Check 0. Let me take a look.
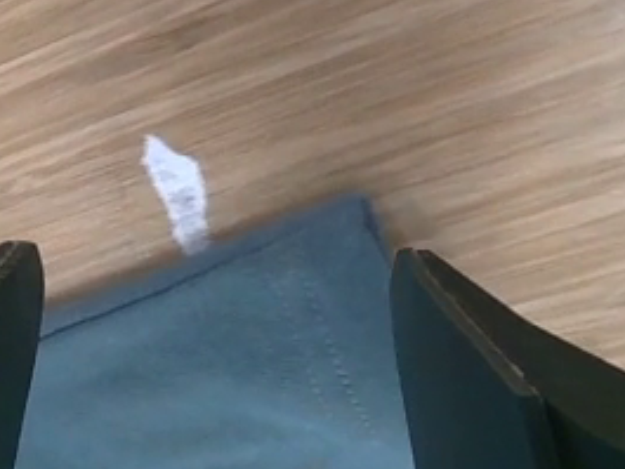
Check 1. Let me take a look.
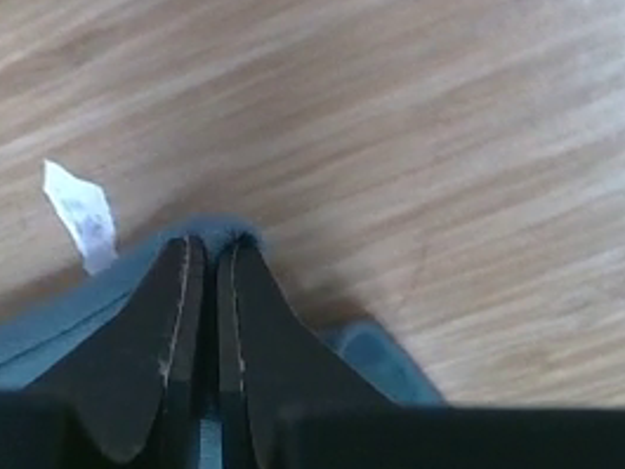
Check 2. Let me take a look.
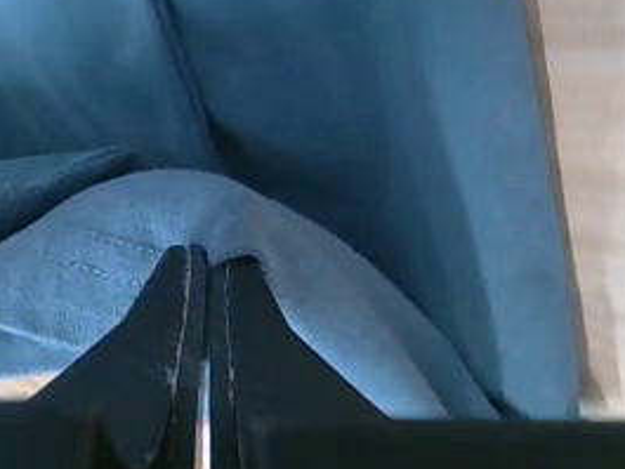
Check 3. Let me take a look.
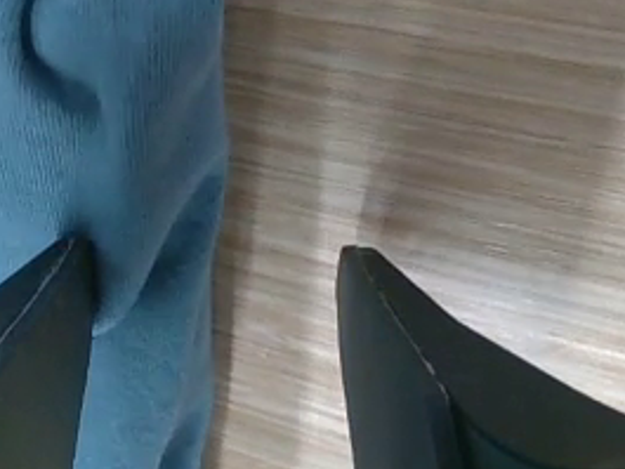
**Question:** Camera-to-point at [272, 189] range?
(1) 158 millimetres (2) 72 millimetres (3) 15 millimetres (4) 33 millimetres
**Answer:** (1) 158 millimetres

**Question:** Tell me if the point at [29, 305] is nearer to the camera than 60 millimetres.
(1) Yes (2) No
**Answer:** (2) No

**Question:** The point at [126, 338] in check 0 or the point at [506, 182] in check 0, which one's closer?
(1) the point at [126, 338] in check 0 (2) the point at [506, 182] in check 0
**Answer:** (2) the point at [506, 182] in check 0

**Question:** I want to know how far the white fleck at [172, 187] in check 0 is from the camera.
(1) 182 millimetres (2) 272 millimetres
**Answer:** (1) 182 millimetres

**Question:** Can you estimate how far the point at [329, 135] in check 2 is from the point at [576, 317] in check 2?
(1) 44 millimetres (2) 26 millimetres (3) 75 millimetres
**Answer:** (3) 75 millimetres

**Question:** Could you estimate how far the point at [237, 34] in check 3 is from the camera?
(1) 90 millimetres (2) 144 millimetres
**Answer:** (2) 144 millimetres

